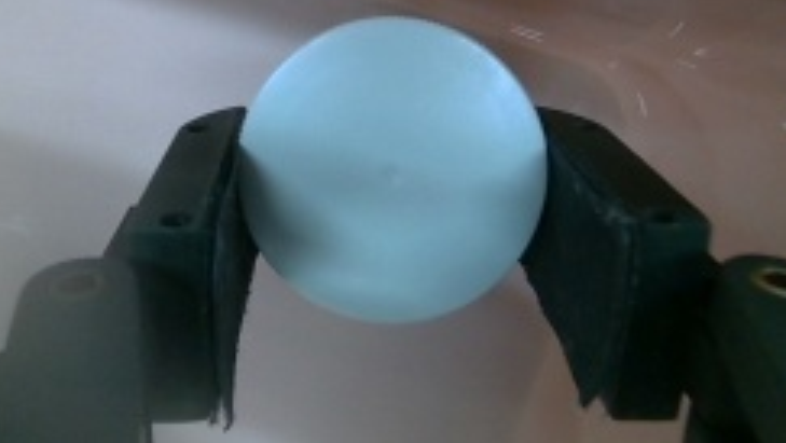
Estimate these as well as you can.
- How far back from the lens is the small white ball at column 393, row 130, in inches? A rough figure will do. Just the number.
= 4
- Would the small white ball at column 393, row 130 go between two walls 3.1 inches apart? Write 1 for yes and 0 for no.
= 1
